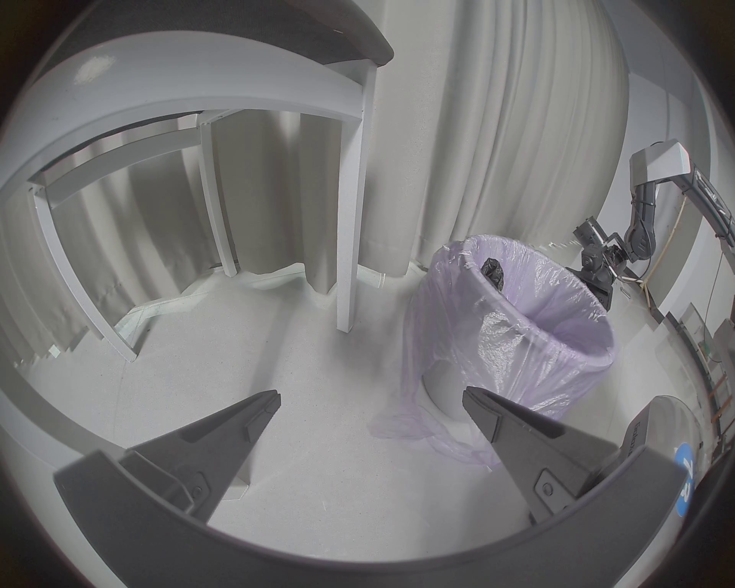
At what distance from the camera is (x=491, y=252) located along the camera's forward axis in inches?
10.67

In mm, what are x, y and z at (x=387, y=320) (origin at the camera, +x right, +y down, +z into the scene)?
(49, 57, 434)

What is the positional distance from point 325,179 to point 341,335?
0.966ft

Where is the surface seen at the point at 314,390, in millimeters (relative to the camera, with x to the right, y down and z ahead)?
(-83, 157, 301)

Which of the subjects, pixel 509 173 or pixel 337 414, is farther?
pixel 509 173

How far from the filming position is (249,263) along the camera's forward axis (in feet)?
1.49

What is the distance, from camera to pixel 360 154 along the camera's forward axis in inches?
7.64

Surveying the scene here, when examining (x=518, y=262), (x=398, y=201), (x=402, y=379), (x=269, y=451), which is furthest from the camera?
(x=398, y=201)

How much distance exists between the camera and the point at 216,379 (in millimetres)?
283

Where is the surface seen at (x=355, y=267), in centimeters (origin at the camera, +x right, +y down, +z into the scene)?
(-1.7, -4.3, 30.9)

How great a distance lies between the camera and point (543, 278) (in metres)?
0.25

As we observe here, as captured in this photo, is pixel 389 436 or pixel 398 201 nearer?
pixel 389 436

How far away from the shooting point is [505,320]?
5.27 inches

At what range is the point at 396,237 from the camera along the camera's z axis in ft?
1.53

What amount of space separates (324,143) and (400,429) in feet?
1.52

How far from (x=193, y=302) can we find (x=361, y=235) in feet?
1.54

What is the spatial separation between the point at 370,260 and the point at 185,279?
48.5 centimetres

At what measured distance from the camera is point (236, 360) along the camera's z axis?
1.044 feet

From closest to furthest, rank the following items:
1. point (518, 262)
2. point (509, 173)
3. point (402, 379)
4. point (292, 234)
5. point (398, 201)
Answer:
1. point (518, 262)
2. point (402, 379)
3. point (398, 201)
4. point (292, 234)
5. point (509, 173)

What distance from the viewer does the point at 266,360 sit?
0.33m

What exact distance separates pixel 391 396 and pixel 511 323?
239 millimetres

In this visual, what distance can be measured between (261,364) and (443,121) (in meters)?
0.64

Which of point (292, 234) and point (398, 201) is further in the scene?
point (292, 234)
